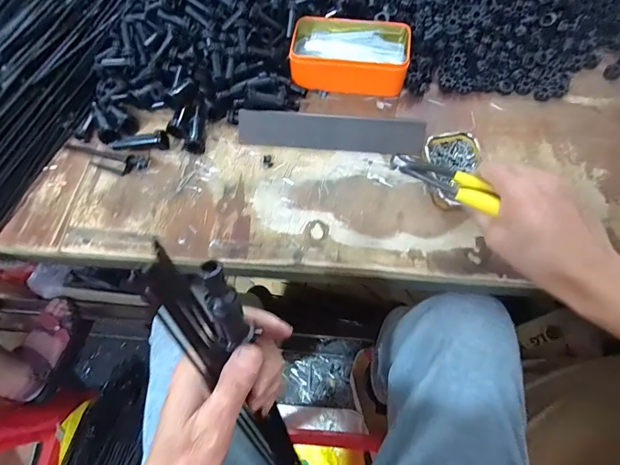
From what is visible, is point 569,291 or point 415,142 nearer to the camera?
point 569,291

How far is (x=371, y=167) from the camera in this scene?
0.42m

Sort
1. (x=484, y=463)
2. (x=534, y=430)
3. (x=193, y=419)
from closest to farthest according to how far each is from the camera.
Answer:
1. (x=193, y=419)
2. (x=484, y=463)
3. (x=534, y=430)

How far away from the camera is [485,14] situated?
0.45 meters

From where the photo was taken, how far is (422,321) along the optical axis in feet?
1.51

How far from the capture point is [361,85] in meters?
0.46

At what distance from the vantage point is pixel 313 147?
1.435 feet

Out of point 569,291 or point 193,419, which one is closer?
point 193,419

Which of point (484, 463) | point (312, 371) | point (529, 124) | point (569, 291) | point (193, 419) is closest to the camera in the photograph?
point (193, 419)

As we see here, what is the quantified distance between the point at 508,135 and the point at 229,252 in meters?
0.35

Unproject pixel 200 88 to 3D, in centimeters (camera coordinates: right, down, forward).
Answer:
(-13.6, -17.8, 44.8)

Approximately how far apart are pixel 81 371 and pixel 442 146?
1.11 m

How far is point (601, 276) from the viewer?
254 mm

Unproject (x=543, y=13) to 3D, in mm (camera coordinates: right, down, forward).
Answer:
(296, -278, 459)

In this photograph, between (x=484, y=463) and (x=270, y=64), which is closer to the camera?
(x=484, y=463)

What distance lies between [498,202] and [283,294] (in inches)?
33.93

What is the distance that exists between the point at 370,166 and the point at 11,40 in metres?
0.46

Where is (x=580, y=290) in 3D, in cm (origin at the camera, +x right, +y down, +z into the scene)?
(19.3, 4.2, 25.8)

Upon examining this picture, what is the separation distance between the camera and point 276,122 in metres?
0.43

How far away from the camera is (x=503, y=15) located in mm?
453

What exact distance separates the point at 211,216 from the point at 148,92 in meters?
0.18

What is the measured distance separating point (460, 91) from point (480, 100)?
0.03 m

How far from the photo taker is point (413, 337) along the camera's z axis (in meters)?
0.47
